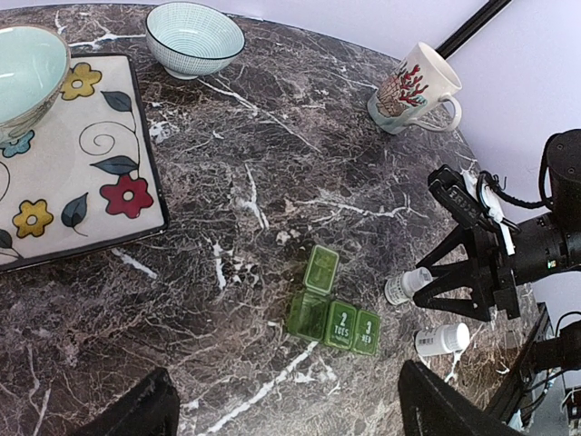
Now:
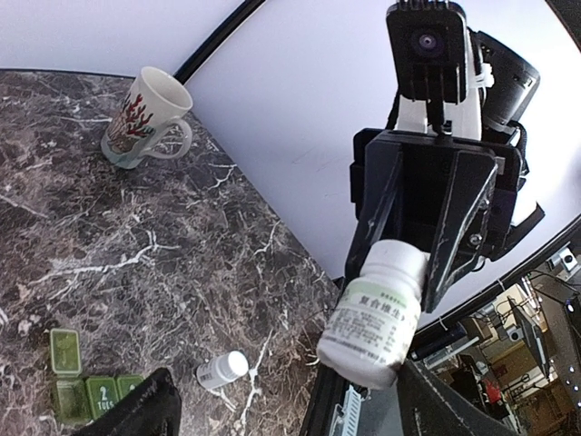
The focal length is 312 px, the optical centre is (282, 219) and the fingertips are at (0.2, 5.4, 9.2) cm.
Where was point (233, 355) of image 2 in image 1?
[462, 327]
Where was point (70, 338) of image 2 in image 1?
[330, 259]
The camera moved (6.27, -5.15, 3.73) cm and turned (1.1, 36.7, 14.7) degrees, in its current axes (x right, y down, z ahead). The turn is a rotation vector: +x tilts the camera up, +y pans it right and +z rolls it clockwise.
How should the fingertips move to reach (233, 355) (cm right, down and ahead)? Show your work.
Same point in image 1: (462, 327)
Lens distortion: too large to triangulate
Estimated depth ≈ 31.0 cm
Right of the camera ≈ -5.3 cm
Down from the camera ≈ 14.6 cm
Offset = (right, down, depth) - fingertips = (-5.3, 14.6, 31.0) - (0.2, 5.4, 9.2) = (-5.5, 9.2, 21.8) cm
If I closed now, would that point be between the fingertips? no
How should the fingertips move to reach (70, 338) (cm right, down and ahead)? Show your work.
Same point in image 1: (330, 259)
Lens distortion: too large to triangulate
Estimated depth ≈ 21.3 cm
Right of the camera ≈ -18.4 cm
Down from the camera ≈ 10.3 cm
Offset = (right, down, depth) - fingertips = (-18.4, 10.3, 21.3) - (0.2, 5.4, 9.2) = (-18.6, 4.9, 12.1) cm
If I closed now, would that point be between the fingertips? no
